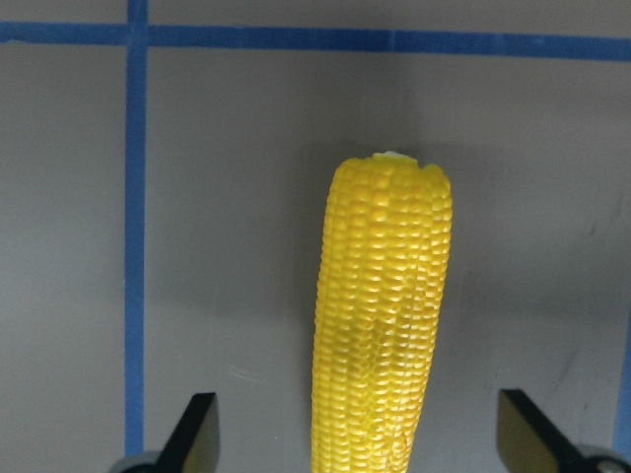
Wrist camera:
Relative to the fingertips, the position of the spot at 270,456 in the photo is lower.
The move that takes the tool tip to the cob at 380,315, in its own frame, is 0.011m right, 0.027m up and 0.014m forward.
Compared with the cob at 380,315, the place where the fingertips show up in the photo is lower.
